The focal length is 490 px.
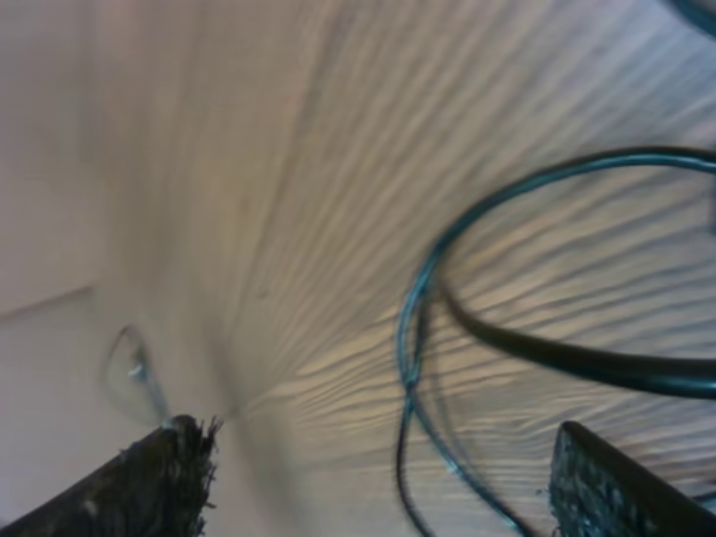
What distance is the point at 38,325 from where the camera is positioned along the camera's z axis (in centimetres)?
99.9

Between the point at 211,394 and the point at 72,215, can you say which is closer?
the point at 211,394

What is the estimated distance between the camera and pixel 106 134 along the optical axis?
0.54 m

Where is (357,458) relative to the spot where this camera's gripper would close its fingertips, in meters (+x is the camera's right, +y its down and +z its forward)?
(-0.005, 0.104, 0.259)

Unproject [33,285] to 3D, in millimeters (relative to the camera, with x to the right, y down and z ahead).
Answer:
(-585, 31, 905)

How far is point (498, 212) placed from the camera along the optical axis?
17.8 centimetres

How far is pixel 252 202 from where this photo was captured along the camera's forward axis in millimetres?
330

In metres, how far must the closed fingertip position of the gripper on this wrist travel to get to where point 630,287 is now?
0.10

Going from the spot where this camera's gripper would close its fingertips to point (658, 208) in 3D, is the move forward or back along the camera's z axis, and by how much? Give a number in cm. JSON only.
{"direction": "forward", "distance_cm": 3.9}

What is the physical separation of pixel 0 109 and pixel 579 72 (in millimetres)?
570

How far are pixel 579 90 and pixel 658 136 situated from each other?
27mm

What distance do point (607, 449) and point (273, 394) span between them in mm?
391

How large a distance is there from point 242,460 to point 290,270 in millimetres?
389

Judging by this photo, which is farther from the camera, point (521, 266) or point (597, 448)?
point (521, 266)

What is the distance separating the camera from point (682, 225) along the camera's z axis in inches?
5.15

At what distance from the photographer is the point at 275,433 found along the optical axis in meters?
0.48

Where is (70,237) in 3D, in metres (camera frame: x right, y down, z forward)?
(-0.467, -0.050, 0.813)

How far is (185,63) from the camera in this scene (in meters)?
0.33

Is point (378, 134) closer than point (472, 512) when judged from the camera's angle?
Yes

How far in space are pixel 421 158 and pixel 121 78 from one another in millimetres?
358

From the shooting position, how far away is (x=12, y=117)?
1.704 feet

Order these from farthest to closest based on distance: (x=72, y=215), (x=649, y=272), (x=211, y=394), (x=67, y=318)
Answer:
(x=67, y=318) > (x=72, y=215) > (x=211, y=394) > (x=649, y=272)

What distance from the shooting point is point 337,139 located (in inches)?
9.30

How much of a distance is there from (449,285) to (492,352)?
35mm

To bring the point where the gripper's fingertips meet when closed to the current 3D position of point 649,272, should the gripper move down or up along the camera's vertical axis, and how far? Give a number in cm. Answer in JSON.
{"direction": "up", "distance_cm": 3.3}

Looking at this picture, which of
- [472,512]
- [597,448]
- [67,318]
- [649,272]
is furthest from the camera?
[67,318]

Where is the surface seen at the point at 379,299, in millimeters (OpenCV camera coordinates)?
(12, 16, 259)
